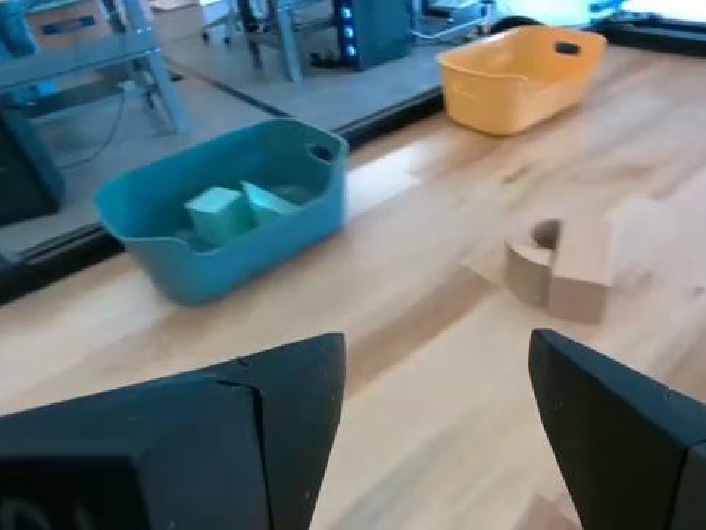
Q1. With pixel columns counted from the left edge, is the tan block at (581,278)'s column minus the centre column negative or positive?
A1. positive

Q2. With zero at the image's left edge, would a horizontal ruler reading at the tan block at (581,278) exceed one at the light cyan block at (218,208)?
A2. yes

